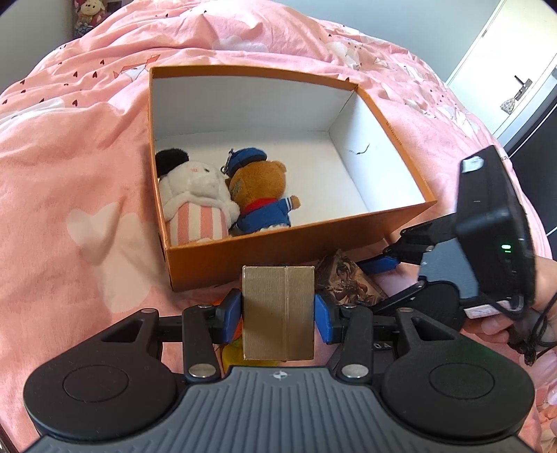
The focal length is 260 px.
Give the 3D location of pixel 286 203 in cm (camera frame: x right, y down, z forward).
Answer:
(0.7, -2.9, 25.9)

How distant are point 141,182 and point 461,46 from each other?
2.765 m

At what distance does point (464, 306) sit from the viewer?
0.413ft

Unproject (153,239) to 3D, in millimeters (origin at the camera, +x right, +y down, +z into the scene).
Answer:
(-125, 7, 235)

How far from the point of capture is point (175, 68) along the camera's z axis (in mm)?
227

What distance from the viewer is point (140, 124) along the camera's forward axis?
11.52 inches

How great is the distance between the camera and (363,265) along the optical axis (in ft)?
0.859

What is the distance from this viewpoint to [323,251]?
27.9 cm

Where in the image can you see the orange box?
[278,251]

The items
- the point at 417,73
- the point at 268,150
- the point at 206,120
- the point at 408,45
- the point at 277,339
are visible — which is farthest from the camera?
the point at 408,45

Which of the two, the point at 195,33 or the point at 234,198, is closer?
the point at 234,198

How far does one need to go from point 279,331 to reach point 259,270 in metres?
0.036

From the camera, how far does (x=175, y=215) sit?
0.674 feet

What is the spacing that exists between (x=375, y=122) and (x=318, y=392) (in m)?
0.364

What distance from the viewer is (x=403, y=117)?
40.3 centimetres

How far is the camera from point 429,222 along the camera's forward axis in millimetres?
209

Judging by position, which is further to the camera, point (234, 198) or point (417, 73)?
point (417, 73)

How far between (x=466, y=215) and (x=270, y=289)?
4.19 inches
